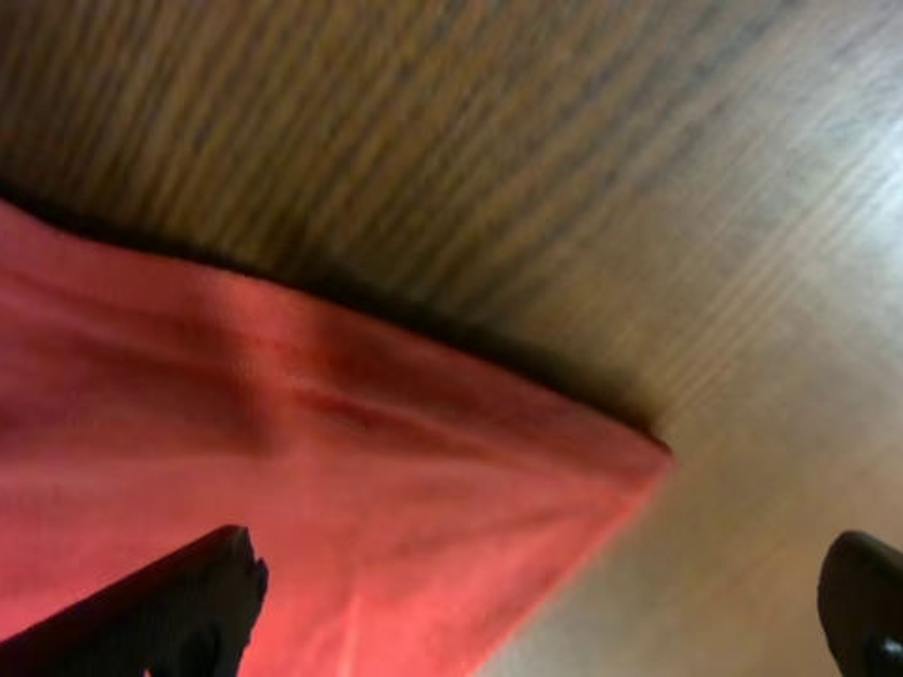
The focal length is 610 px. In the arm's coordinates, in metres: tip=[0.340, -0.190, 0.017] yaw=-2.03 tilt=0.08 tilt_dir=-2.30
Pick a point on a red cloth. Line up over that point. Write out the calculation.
Red cloth: pixel (179, 401)
Going straight down, the gripper lands at: (529, 457)
Gap right in the picture ≈ -0.062 m
Gap up in the picture ≈ 0.015 m
Picture right, in the arm's axes = (cos(yaw), sin(yaw)) = (cos(-2.03), sin(-2.03)) = (-0.443, -0.896)
Picture up, in the arm's axes = (-sin(yaw), cos(yaw)) = (0.896, -0.443)
Move = gap right × picture right + gap up × picture up = -0.062 × (-0.443, -0.896) + 0.015 × (0.896, -0.443) = (0.041, 0.049) m
Goal = tip + move = (0.340, -0.190) + (0.041, 0.049) = (0.381, -0.141) m
Distance to move = √(0.041² + 0.049²) = 0.064 m
Lined up to begin with (within 0.02 m)? 0.064 ≥ 0.02, so no
